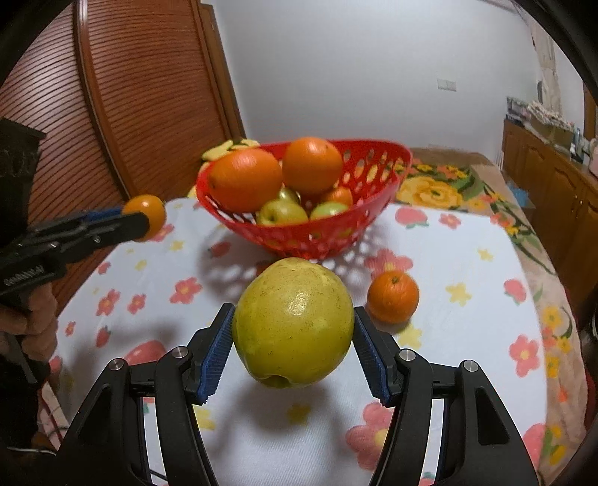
measured depth of the large yellow-green pear at (293, 322) = 0.09m
depth at point (204, 137) = 1.03m
point (250, 425) distance from viewpoint = 0.14m
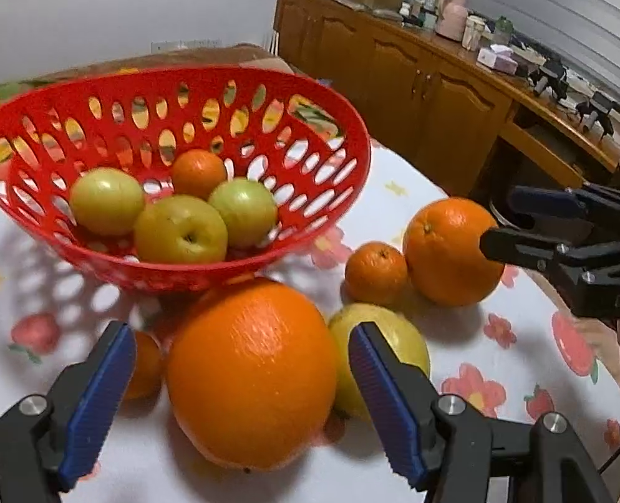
measured depth of the small orange at (198, 173) = 0.28m
depth at the wooden cabinet at (414, 94) = 1.47m
point (403, 173) distance from viewpoint = 0.43m
